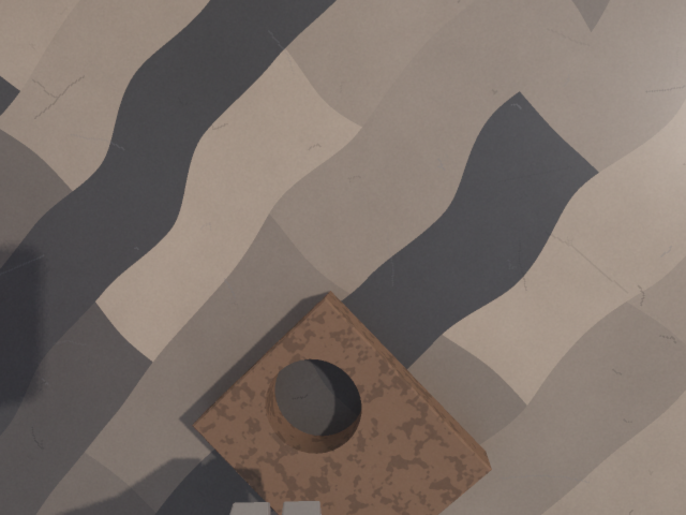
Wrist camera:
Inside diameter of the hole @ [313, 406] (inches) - 1.0in
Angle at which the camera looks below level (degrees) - 81°
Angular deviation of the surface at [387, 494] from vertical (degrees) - 90°
